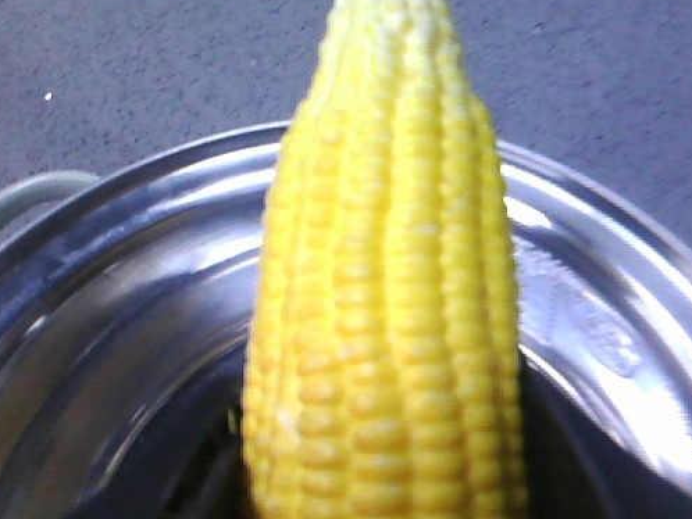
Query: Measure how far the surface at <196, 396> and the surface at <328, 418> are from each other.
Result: 25 millimetres.
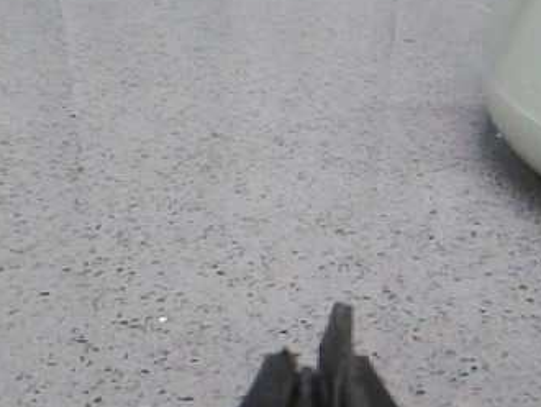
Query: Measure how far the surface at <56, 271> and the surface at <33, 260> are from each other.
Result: 11 millimetres.
